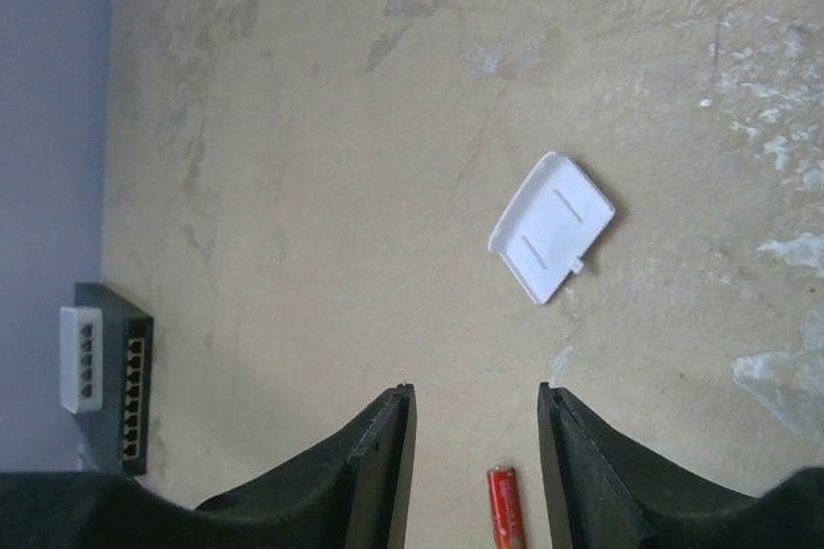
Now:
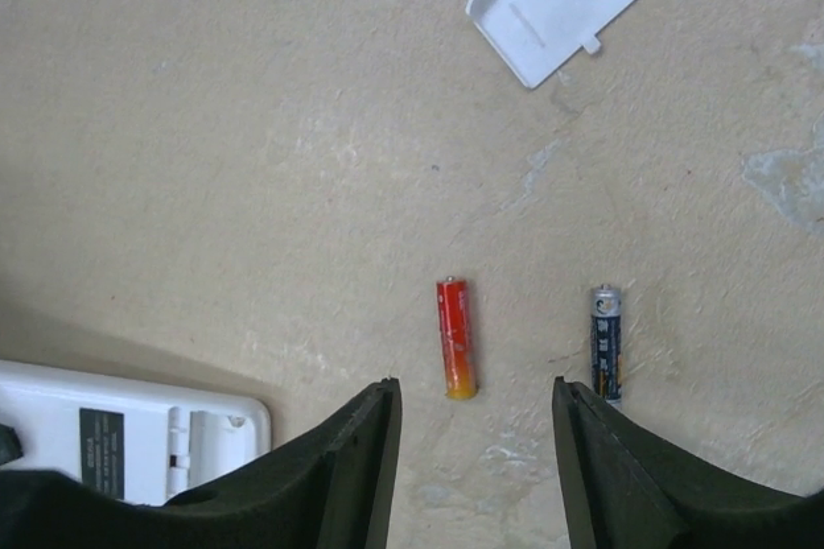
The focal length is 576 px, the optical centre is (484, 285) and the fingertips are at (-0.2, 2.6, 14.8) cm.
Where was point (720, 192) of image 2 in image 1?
[714, 396]
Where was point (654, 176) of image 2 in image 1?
[651, 379]
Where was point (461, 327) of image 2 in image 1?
[504, 514]
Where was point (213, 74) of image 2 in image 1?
[363, 302]
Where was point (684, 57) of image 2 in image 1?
[662, 265]
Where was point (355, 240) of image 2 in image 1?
[442, 427]
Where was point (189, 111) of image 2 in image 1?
[352, 328]
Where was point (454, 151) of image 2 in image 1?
[499, 356]
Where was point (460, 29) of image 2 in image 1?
[493, 259]
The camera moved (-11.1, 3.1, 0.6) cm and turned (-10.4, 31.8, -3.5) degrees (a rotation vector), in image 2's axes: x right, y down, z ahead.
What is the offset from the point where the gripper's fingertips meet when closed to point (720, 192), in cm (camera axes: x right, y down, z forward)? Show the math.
Match in image 1: (714, 396)
Lens distortion: small
Without the rotation = (714, 396) rotated by (10.4, -31.8, 3.5) degrees = (377, 288)
Shift in x = 377 - 720 = -343 px
Pixels from centre = 377 - 484 = -107 px
Depth = (focal length * move right - pixels from centre * move ahead) / shift = (576 * (-11.1) - (-107) * 0.6) / (-343) = (-6393.6 - (-64.2)) / (-343) = -6329.4 / (-343) = 18.5 cm
Right of the camera = (x - centre x) * depth / focal length = (720 - 484) * 18.5 / 576 = 7.6 cm
Down from the camera = (y - centre y) * depth / focal length = (192 - 285) * 18.5 / 576 = -3.0 cm
From the fingertips = (right, down, depth) - fingertips = (7.6, -3.0, 18.5) - (-0.2, 2.6, 14.8) = (7.8, -5.6, 3.7) cm
If I closed now, would that point be between the fingertips? no
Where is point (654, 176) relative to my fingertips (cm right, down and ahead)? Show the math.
Match in image 1: (651, 379)
Lens distortion: small
Without the rotation = (651, 379) rotated by (10.4, -31.8, 3.5) degrees = (319, 271)
Shift in x = 319 - 654 = -335 px
Pixels from centre = 319 - 484 = -165 px
Depth = (focal length * move right - pixels from centre * move ahead) / shift = (576 * (-11.1) - (-165) * 0.6) / (-335) = (-6393.6 - (-99)) / (-335) = -6294.6 / (-335) = 18.8 cm
Right of the camera = (x - centre x) * depth / focal length = (654 - 484) * 18.8 / 576 = 5.5 cm
Down from the camera = (y - centre y) * depth / focal length = (176 - 285) * 18.8 / 576 = -3.6 cm
From the fingertips = (right, down, depth) - fingertips = (5.5, -3.6, 18.8) - (-0.2, 2.6, 14.8) = (5.7, -6.2, 4.0) cm
If I closed now, would that point be between the fingertips? no
